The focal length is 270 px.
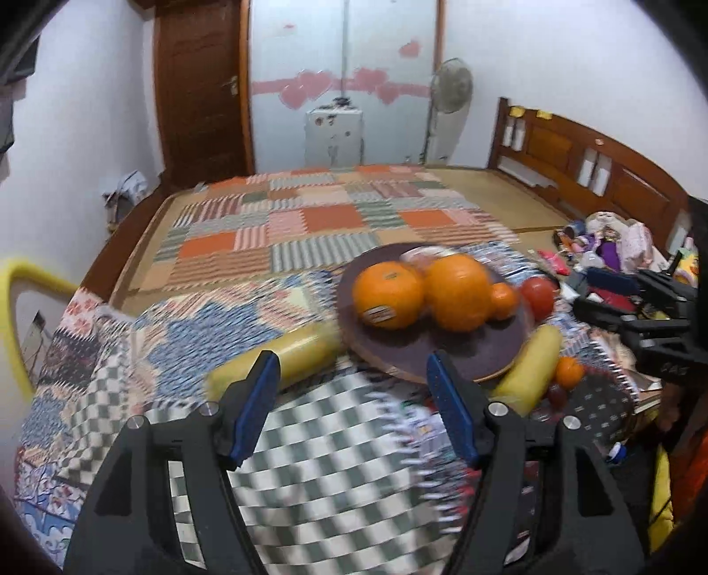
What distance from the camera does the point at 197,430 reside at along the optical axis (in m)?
0.061

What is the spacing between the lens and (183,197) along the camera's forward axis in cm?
99.2

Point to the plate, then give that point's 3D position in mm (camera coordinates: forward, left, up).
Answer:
(465,354), at (216, -95, -59)

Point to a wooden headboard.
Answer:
[588,163]

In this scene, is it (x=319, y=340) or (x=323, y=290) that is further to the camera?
(x=323, y=290)

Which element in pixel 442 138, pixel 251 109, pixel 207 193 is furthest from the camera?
pixel 442 138

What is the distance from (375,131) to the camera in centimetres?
191.9

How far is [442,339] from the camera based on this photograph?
23.2cm

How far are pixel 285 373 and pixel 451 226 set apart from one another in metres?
0.774

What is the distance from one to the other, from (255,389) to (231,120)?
265.8cm

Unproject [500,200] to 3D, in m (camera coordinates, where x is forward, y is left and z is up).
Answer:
(1.081, -0.672, 0.391)

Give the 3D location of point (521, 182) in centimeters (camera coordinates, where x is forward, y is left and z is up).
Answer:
(131.9, -99.1, 60.9)

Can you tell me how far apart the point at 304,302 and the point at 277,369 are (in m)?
0.174

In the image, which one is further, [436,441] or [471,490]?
[436,441]

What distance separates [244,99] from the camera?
143.8 cm

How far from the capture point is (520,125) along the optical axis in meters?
1.172

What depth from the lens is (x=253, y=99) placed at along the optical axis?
1507 mm

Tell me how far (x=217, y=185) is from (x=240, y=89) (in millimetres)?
932

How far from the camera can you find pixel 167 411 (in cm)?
15.8
